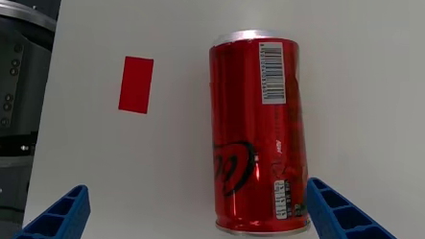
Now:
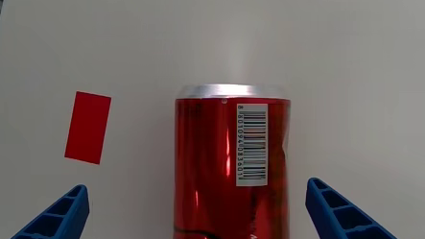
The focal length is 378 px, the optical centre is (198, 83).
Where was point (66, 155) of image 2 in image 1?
[120, 107]
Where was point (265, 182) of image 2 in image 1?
[284, 101]
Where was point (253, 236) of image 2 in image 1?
[278, 141]
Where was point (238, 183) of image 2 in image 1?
[264, 102]
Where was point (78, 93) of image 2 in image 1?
[126, 57]
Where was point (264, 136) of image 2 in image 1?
[281, 66]
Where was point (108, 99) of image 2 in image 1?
[151, 61]
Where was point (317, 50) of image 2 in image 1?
[317, 14]
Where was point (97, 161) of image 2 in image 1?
[145, 111]
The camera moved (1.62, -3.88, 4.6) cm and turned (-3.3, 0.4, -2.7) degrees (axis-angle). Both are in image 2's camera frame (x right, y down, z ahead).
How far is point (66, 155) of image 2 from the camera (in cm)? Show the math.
In image 1: (120, 107)
Lens distortion: small
Corrected for the turn = (120, 107) rotated by (3.3, -0.4, 2.7) degrees = (117, 81)
Shift in y = 81 - 155 = -74 px
Pixels from centre = 81 - 83 = -2 px
Depth = (focal length * move down - pixels from centre * move ahead) / shift = (378 * (-3.88) - (-2) * 4.6) / (-74) = (-1466.64 - (-9.2)) / (-74) = -1457.44 / (-74) = 19.7 cm
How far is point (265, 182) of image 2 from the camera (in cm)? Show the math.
In image 1: (284, 101)
Lens distortion: small
Corrected for the turn = (284, 101) rotated by (3.3, -0.4, 2.7) degrees = (281, 83)
Shift in y = 83 - 182 = -99 px
Pixels from centre = 83 - 83 = 0 px
Depth = (focal length * move down - pixels from centre * move ahead) / shift = (378 * (-3.88) - 0 * 4.6) / (-99) = (-1466.64 - 0) / (-99) = -1466.64 / (-99) = 14.8 cm
